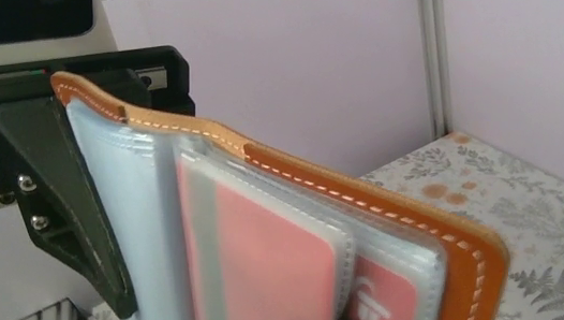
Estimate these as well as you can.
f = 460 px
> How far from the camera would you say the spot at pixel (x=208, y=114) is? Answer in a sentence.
The picture puts the spot at pixel (x=208, y=114) at a depth of 70.9 cm.
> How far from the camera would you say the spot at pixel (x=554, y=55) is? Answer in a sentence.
The picture puts the spot at pixel (x=554, y=55) at a depth of 59.9 cm.
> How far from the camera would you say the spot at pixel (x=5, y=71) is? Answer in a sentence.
The picture puts the spot at pixel (x=5, y=71) at a depth of 17.7 cm.
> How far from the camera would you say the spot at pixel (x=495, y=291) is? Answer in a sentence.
The picture puts the spot at pixel (x=495, y=291) at a depth of 6.8 cm.
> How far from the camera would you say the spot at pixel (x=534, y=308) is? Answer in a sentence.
The picture puts the spot at pixel (x=534, y=308) at a depth of 49.8 cm.
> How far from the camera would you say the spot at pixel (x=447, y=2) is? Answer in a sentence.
The picture puts the spot at pixel (x=447, y=2) at a depth of 75.2 cm.
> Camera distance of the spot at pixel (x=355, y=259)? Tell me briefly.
The depth at the spot at pixel (x=355, y=259) is 8.1 cm.
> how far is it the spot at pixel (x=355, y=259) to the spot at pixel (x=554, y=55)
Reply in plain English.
Straight-line distance, the spot at pixel (x=355, y=259) to the spot at pixel (x=554, y=55): 64.7 cm.
